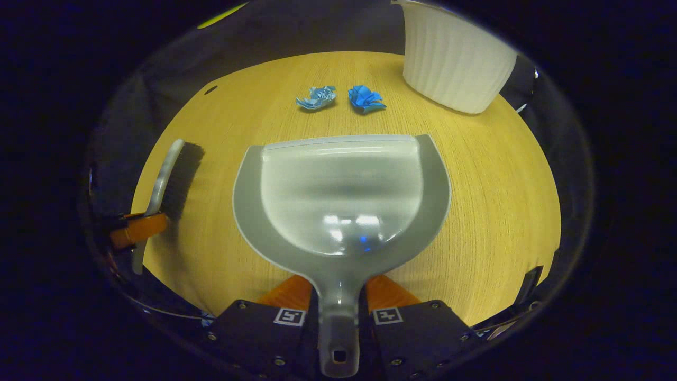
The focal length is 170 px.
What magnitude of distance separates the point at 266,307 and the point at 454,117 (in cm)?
33.4

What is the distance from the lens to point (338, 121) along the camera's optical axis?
20.5cm

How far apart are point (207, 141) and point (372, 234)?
1.034 ft

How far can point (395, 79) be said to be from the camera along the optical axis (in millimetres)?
237

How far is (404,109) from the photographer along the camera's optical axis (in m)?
0.207

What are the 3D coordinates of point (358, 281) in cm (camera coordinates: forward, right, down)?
(11.0, 1.4, 7.3)

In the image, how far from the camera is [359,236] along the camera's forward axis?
0.152m

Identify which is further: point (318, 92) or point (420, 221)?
point (318, 92)

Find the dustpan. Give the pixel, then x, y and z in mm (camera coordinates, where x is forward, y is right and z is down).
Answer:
[341,196], at (165, 2, 1)

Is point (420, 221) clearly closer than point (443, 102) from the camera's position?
Yes

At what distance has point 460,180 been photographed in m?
0.163

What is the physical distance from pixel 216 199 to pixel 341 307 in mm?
203

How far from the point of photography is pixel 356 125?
0.200m

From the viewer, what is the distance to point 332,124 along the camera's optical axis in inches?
8.02

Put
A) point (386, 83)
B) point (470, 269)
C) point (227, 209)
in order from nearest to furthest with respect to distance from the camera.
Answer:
point (470, 269) < point (227, 209) < point (386, 83)

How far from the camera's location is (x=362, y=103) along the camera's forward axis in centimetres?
19.1

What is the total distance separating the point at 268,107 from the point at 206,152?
0.135m

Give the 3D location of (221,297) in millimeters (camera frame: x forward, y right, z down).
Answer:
(135, -148, 146)
